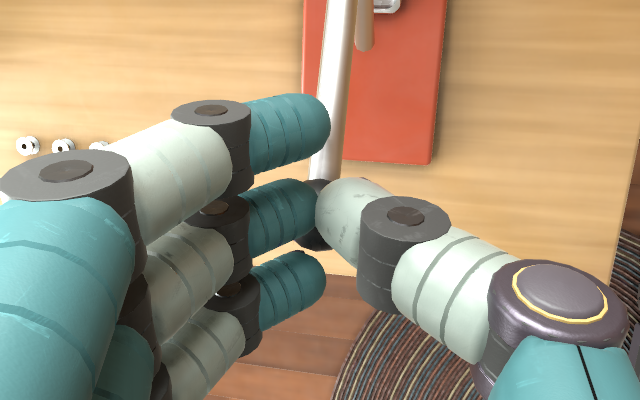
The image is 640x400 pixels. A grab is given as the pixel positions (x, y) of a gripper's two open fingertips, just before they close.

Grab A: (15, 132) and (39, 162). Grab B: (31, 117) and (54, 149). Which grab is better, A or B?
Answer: A

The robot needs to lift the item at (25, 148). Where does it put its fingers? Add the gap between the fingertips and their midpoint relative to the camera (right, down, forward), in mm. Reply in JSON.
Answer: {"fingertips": [[24, 126], [35, 163]], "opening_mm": 43, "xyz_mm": [-330, -62, 545]}

